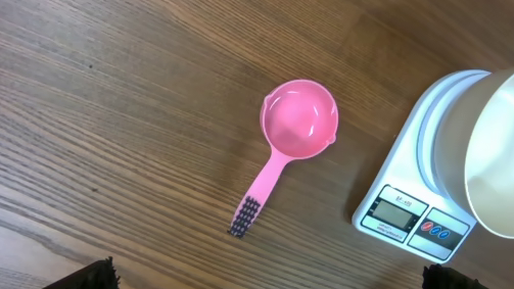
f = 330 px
Question: From the camera's view, if the gripper moved a little leftward, would the space between it and the display get larger or smaller?
Answer: Larger.

Question: To tap the display on the edge nearest to the gripper, which edge should the gripper aim for, left or right as seen by the camera?
Answer: Left.

Question: Where would you grab the white scale at pixel (408, 213), its right or left side, to pull it in toward the middle of the image?
Answer: Left.

Question: To find the white scale at pixel (408, 213) in a copy of this photo rotated 180 degrees, should you look on the right or left?
Answer: Left.

